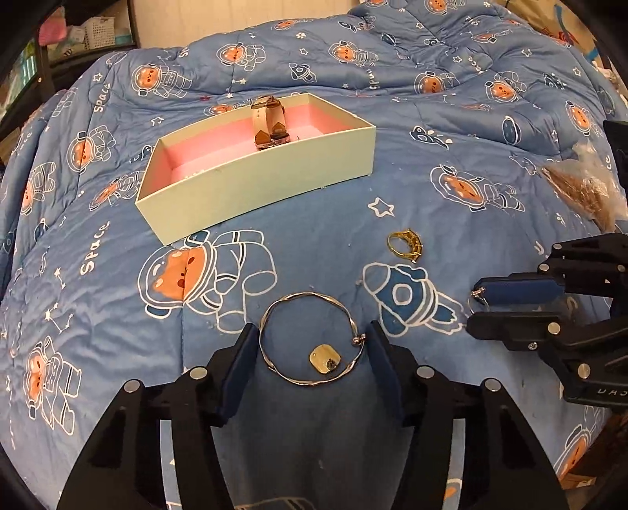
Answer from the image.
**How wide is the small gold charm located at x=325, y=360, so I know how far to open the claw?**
0.014 m

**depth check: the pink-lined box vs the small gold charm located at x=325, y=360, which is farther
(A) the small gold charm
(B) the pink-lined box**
B

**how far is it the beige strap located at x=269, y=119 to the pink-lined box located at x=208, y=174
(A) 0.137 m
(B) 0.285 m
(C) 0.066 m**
A

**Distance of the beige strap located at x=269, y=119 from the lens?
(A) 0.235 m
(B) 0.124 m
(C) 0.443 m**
A

